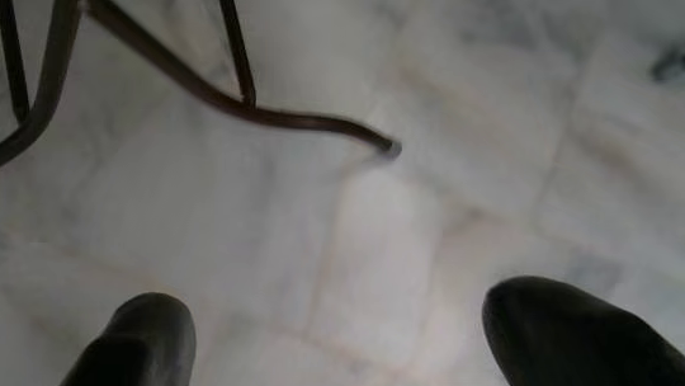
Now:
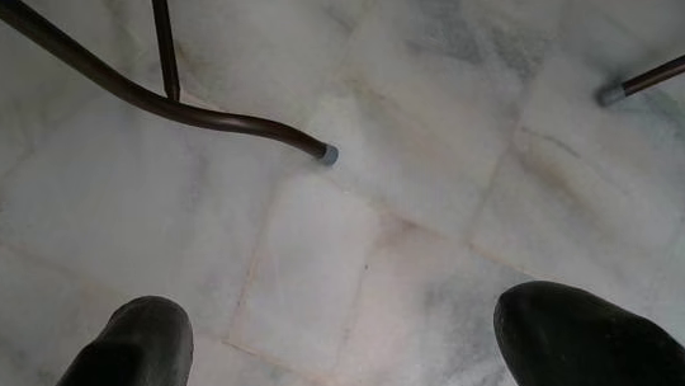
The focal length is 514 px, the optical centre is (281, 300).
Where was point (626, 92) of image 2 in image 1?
[683, 66]
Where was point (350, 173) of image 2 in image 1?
[414, 165]
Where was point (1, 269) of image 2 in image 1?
[82, 280]
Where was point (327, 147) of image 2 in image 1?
[391, 141]
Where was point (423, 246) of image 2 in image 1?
[491, 233]
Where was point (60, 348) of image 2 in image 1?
hidden
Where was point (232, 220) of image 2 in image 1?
[302, 218]
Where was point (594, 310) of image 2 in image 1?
on the gripper
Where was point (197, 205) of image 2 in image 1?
[266, 205]
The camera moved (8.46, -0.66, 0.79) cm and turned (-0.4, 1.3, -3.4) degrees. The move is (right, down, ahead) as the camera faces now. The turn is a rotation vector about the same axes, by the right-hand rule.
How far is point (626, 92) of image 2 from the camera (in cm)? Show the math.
Match in image 1: (683, 66)
Lens distortion: small
With the camera's turn undone = (683, 66) rotated by (0.4, -1.3, 3.4) degrees = (679, 89)
Shift in x = 679 - 626 = 53 px
Pixels from centre = 679 - 281 = 398 px
Depth = (focal length · move right - pixels from centre · move ahead) / shift = (514 · 8.46 - 398 · 0.79) / 53 = (4348.44 - 314.42) / 53 = 4034.02 / 53 = 76.1 cm
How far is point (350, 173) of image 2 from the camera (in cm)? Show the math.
Match in image 1: (414, 165)
Lens distortion: small
With the camera's turn undone = (414, 165) rotated by (0.4, -1.3, 3.4) degrees = (410, 170)
Shift in x = 410 - 350 = 60 px
Pixels from centre = 410 - 281 = 129 px
Depth = (focal length · move right - pixels from centre · move ahead) / shift = (514 · 8.46 - 129 · 0.79) / 60 = (4348.44 - 101.91) / 60 = 4246.53 / 60 = 70.8 cm
